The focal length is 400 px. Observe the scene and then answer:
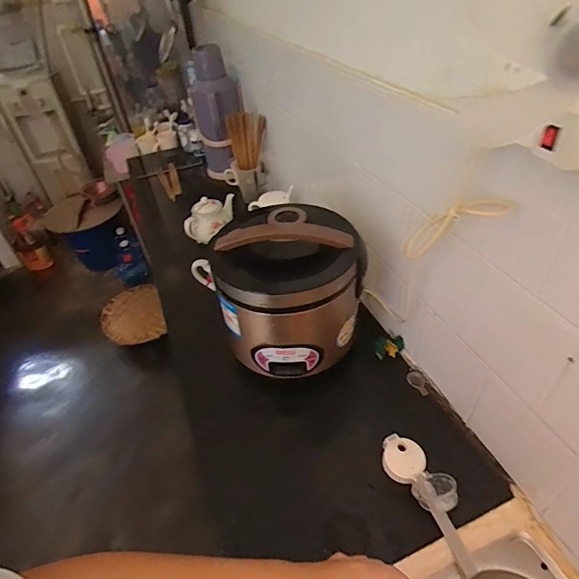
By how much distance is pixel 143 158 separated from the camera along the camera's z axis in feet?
5.749

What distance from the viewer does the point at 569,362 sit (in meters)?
0.446

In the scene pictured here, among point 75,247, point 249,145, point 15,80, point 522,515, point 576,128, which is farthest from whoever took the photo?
point 75,247

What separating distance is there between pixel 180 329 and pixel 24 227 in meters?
1.177

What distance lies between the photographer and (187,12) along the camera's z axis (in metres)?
1.574

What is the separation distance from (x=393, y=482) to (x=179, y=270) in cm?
156.3

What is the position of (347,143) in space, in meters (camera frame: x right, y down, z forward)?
(0.151, -0.382, 1.043)

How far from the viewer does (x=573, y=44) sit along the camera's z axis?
0.721ft

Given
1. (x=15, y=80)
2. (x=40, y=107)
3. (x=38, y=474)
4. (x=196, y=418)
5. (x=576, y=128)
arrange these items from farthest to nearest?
(x=40, y=107)
(x=15, y=80)
(x=38, y=474)
(x=196, y=418)
(x=576, y=128)

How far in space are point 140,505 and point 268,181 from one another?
116.9cm

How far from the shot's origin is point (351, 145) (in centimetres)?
103.3

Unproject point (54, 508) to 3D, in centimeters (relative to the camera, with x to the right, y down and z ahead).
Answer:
(-83.5, 77.5, 141.7)

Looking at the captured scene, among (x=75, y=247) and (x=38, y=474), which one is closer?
(x=38, y=474)

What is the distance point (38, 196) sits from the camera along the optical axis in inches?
96.33

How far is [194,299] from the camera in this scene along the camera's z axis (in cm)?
184.8

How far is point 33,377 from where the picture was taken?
1875mm

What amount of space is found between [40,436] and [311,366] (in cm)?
141.3

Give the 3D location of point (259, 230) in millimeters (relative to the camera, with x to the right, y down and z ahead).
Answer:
(-53, -103, 694)

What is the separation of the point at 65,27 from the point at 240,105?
121.5 cm

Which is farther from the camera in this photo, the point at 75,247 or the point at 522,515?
the point at 75,247

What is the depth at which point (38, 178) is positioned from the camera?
234.5cm

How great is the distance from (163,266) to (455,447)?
164.2cm

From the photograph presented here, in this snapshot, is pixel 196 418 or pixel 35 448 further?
pixel 35 448
